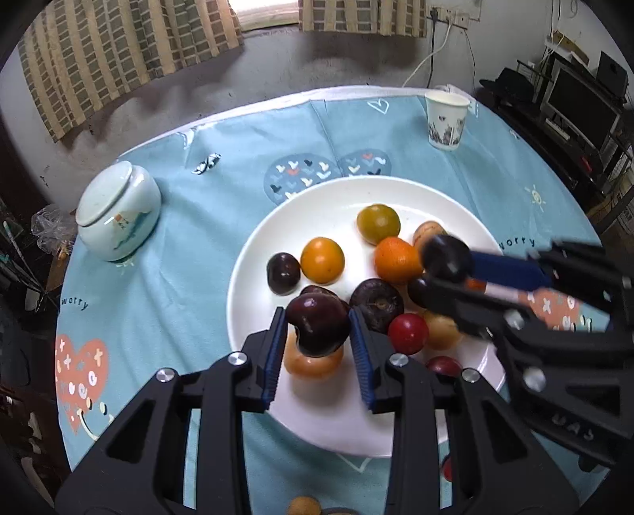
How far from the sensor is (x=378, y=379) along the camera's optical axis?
0.233ft

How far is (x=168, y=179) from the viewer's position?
0.996ft

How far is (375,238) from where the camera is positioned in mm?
213

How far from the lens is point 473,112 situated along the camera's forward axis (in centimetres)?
37.5

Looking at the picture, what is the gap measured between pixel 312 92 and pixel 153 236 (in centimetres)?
39.1

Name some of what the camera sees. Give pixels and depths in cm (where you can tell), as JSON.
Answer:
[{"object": "dark red plum", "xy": [318, 326], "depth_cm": 10.8}, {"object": "paper cup", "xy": [446, 119], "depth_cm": 27.4}, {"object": "pale lidded jar", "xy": [117, 214], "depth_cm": 20.5}, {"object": "white plate", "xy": [329, 420], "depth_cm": 14.5}, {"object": "small yellow fruit", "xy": [303, 506]}]

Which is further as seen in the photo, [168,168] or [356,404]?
[168,168]

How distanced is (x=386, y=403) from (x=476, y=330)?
0.151ft

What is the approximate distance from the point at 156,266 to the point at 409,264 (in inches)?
10.17

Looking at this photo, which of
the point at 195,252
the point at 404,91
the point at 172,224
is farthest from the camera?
the point at 404,91

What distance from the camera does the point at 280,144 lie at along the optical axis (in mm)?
332

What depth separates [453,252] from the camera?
3.96 inches

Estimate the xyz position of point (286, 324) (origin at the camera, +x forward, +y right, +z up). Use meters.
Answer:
(0.112, -0.014, -0.035)

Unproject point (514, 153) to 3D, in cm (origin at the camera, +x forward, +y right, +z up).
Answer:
(30.0, 35.1, 17.4)

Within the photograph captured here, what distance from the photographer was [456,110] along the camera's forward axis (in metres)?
0.26

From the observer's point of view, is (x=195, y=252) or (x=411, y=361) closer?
(x=411, y=361)

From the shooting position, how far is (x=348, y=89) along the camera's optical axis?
0.41 metres
